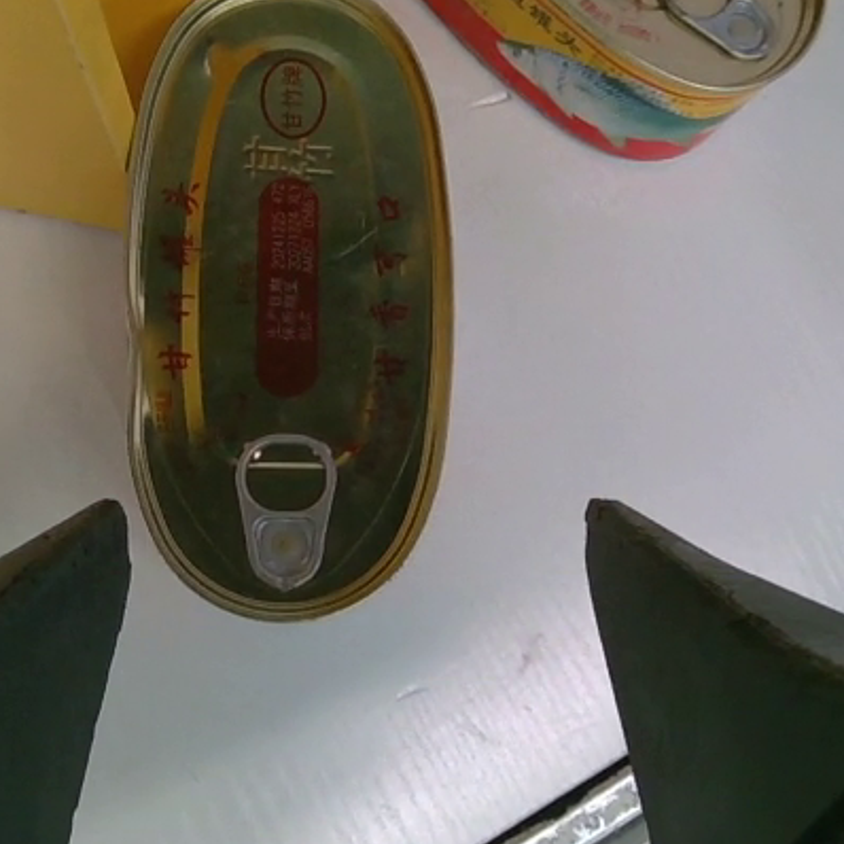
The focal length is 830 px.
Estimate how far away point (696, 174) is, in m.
0.244
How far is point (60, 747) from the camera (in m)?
0.117
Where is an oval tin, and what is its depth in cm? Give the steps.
Position in the image: (291, 306)
Edge pixels: (130, 295), (450, 295)
Size in pixels = 450 − 130 = 320 px
True size ≈ 7.1 cm
Distance from the camera = focal length × true size / size in pixels = 830 × 7.1 / 320 = 18.4 cm
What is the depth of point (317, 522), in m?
0.177
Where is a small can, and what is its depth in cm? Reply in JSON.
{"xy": [637, 24], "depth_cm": 20.4}
